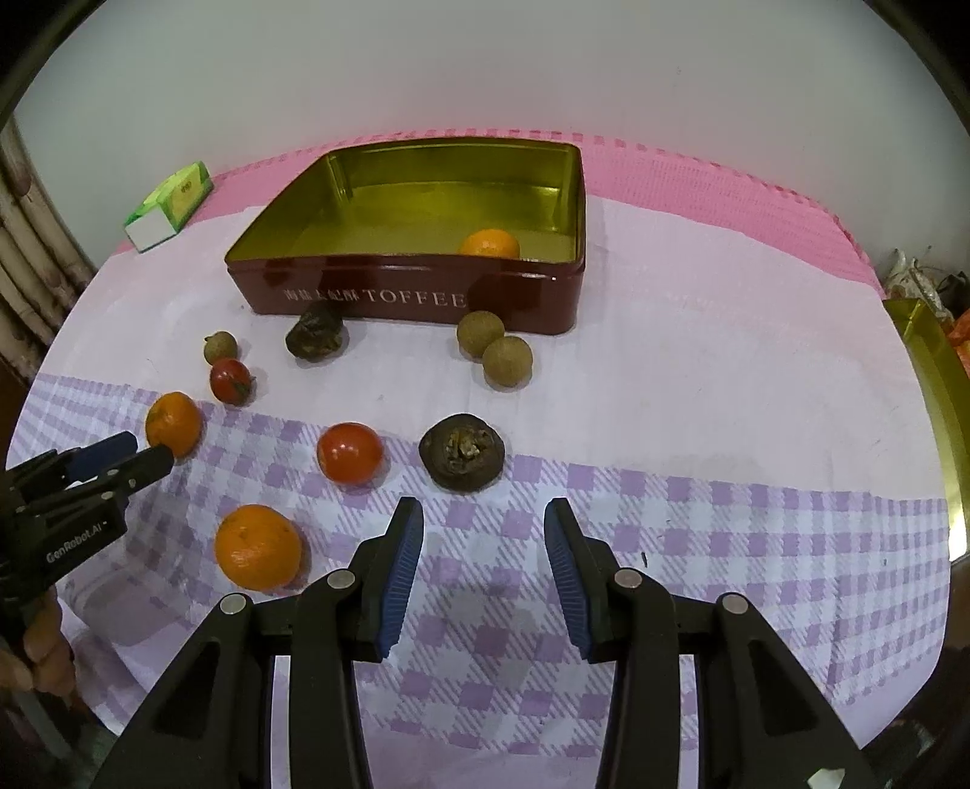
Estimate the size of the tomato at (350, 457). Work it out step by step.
Actual size ≈ 2.9 cm
Edges: (350, 422), (350, 487)
Apparent size = 487 - 422 = 65 px
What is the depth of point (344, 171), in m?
0.29
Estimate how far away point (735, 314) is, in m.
0.21
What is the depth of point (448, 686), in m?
0.13
